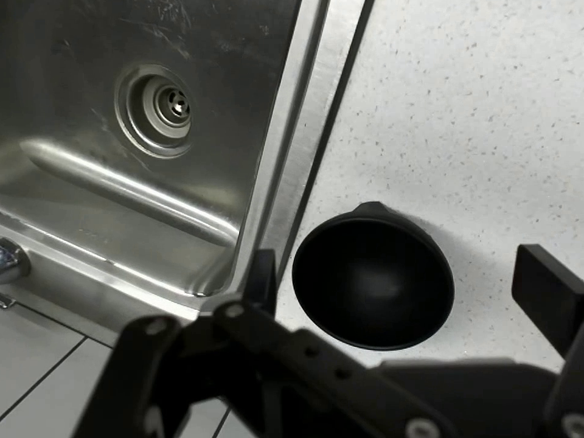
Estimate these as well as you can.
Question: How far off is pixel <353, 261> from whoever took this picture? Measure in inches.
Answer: 15.0 inches

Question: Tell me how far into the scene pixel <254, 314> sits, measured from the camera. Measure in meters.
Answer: 0.115 meters

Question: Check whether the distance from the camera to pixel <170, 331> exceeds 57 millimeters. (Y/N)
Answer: Y

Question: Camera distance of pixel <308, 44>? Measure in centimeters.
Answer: 32.8 centimeters

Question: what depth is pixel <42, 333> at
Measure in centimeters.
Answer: 54.5 centimeters

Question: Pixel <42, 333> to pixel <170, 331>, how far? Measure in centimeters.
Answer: 52.4 centimeters

